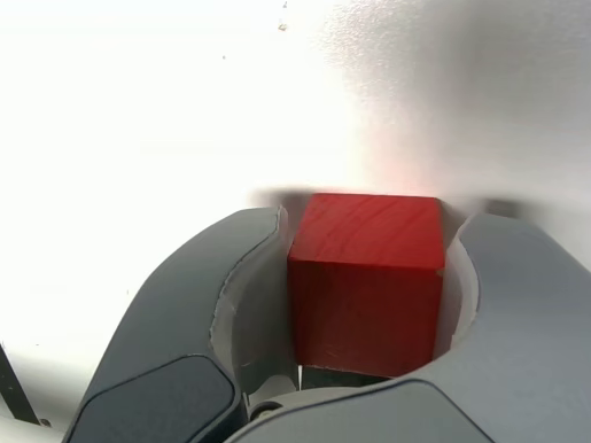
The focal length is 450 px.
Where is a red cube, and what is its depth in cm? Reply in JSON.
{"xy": [367, 253], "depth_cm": 11.6}
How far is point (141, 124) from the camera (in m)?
0.15
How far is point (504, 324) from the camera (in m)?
0.07
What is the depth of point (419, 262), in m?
0.11
